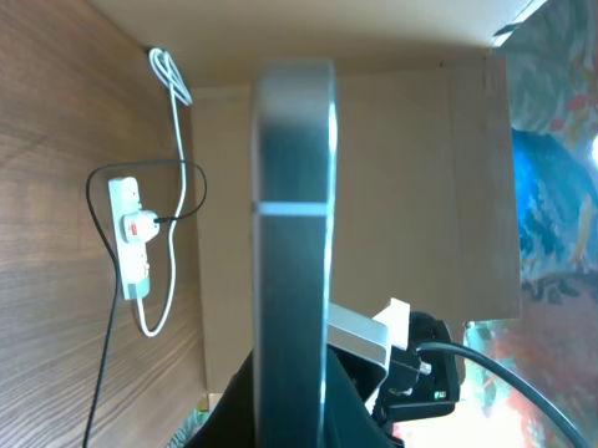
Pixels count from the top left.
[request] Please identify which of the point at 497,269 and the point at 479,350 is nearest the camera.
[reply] point at 497,269
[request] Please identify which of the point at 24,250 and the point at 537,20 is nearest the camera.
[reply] point at 24,250
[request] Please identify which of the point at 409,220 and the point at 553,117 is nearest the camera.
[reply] point at 409,220
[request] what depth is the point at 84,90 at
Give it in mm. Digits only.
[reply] 587
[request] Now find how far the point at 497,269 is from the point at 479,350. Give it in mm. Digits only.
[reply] 1645
